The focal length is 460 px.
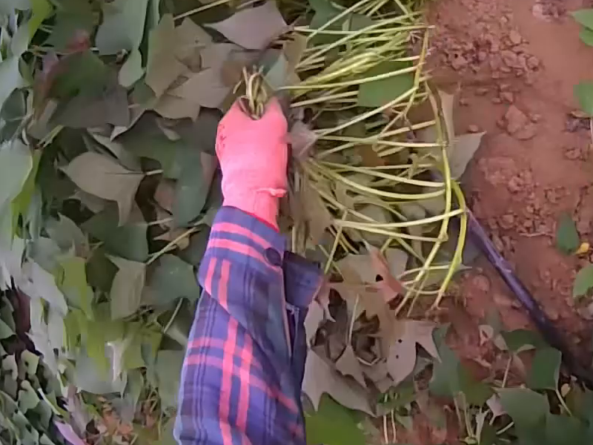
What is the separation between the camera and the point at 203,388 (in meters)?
0.289

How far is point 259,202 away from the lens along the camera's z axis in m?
0.379

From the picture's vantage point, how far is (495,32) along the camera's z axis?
0.456 m

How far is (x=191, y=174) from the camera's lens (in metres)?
0.477

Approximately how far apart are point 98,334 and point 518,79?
59.3cm

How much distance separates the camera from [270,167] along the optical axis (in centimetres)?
39.1

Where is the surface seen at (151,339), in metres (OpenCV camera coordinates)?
(-0.179, 0.130, 0.518)

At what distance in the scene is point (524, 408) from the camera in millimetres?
376

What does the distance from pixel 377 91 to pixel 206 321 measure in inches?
10.69

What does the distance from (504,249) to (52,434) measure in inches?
50.70

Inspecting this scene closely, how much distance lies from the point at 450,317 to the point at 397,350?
87 mm

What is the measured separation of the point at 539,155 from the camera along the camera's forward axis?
0.466m

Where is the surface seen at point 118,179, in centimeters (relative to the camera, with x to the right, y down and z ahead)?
(-18.0, -4.5, 43.2)

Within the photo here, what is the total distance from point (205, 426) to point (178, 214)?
0.258m

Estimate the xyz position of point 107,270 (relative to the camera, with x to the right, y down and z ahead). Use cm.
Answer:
(-20.1, 4.3, 45.0)

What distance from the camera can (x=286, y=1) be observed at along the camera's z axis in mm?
482

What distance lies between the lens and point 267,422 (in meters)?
0.282
